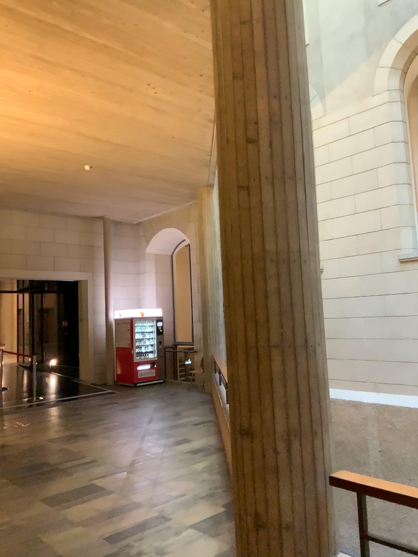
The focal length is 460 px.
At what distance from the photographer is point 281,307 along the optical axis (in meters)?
2.31

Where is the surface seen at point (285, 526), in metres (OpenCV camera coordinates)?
(0.37, 1.21, 2.21)

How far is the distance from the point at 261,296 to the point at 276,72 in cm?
119

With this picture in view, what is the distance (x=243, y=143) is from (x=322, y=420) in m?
1.47

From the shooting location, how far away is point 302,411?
2.28 meters

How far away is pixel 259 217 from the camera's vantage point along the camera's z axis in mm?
2369

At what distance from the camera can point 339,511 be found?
2.50 metres

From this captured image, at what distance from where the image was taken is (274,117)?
241 cm

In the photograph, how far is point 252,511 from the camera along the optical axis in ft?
7.52

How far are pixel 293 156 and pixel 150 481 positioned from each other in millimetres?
3729

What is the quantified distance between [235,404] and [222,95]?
1684 mm

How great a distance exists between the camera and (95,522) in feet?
12.8

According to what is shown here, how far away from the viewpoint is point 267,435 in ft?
7.43

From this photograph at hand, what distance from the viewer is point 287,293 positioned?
91.5 inches

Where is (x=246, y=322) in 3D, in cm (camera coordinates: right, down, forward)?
(20, 26, 239)

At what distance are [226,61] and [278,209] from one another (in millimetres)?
903

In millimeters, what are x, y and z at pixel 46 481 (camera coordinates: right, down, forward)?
(-1694, 2176, 4832)
